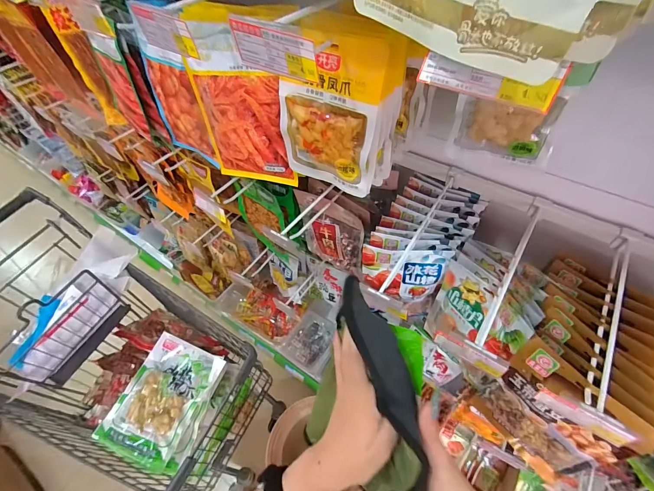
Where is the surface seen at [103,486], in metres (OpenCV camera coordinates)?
(-0.801, 0.862, 1.156)

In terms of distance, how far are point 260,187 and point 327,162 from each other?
0.319 meters

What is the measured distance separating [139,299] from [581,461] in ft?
3.635

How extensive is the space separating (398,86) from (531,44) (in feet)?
0.648

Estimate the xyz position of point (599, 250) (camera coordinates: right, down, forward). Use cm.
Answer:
(47.4, 0.8, 56.1)

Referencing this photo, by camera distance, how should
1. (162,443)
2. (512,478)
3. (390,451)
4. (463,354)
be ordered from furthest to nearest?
(512,478), (162,443), (463,354), (390,451)

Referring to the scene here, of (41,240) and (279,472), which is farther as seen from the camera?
(41,240)

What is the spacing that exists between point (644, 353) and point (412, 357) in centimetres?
41.0

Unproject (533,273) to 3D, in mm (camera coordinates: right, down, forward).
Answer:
(343, 46, 535)

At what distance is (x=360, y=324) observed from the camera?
0.953 feet

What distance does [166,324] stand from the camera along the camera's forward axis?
35.45 inches

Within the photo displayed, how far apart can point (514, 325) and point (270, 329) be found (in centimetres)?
95.2

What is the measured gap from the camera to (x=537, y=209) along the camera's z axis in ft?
1.882

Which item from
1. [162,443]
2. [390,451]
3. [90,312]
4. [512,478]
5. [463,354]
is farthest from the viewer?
[512,478]

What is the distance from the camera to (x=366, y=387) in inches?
11.94

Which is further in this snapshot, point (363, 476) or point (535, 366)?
point (535, 366)

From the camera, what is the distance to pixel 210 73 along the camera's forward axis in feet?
1.508

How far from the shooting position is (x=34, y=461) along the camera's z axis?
4.000 feet

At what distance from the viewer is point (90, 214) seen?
2.008m

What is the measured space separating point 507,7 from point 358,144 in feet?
0.757

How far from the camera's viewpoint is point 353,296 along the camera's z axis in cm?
30.1

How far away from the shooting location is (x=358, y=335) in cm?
28.9
